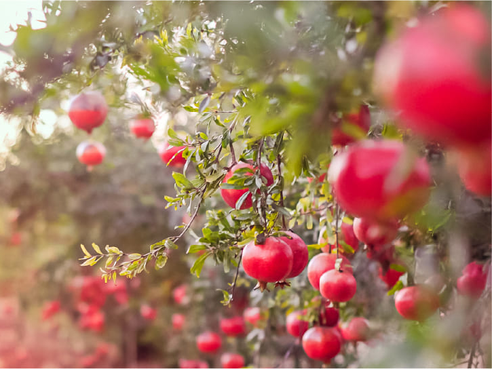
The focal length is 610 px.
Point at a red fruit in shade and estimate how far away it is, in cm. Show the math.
Location: (379, 180)
Edge pixels: (328, 172), (429, 187)
Apparent span = sqrt((429 - 328)^2 + (187 - 172)^2) = 102 px
Actual span ≈ 9.5 cm
Depth = focal length * actual span / apparent span = 610 * 9.5 / 102 = 56.8 cm
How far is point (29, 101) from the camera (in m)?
0.836
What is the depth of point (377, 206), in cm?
56.4
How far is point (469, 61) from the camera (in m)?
0.499
